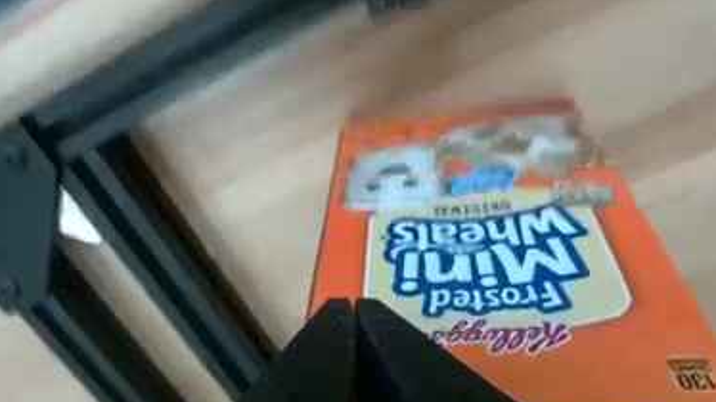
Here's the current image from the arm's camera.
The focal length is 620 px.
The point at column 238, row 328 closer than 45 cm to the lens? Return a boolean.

True

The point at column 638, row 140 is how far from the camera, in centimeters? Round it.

20

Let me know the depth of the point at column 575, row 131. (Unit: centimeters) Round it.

18

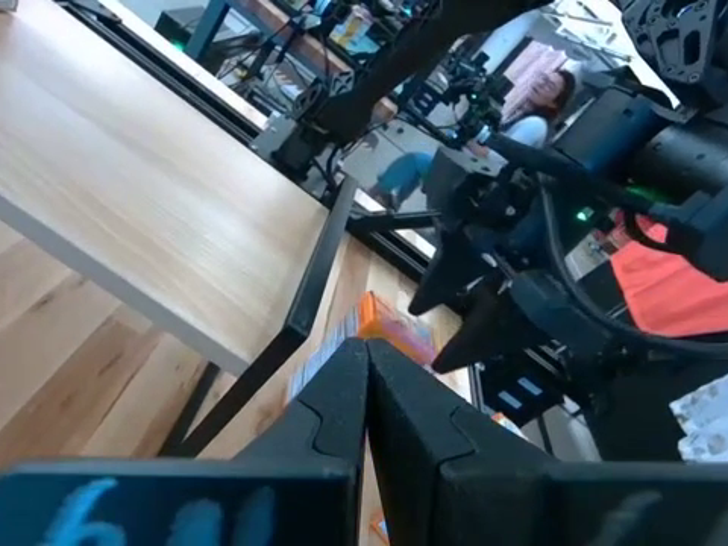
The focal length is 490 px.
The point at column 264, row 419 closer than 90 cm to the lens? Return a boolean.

True

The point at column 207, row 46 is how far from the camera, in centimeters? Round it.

165

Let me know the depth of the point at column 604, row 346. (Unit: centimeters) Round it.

28

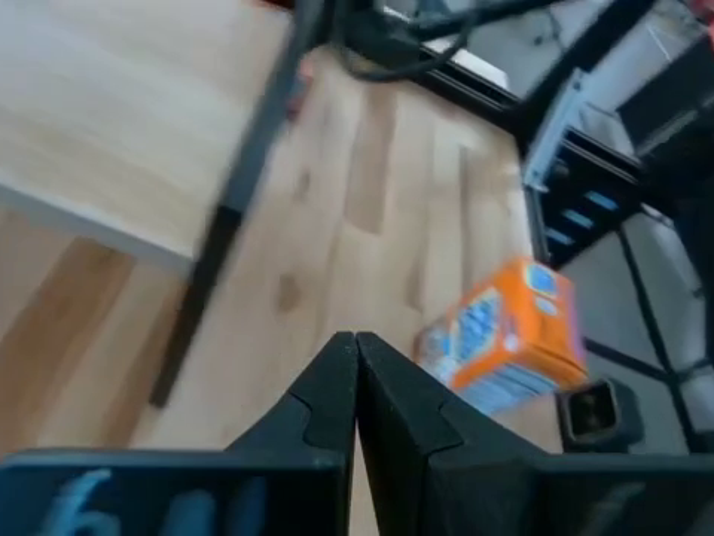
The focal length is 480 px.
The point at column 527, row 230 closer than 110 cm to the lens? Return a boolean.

True

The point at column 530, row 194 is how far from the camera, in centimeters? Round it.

62

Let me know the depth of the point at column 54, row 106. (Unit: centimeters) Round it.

18

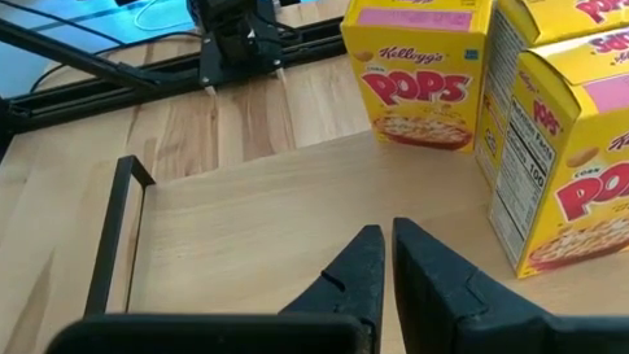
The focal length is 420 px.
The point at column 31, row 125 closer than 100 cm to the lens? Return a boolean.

True

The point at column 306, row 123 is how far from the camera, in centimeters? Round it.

55

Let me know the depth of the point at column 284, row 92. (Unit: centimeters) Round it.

61

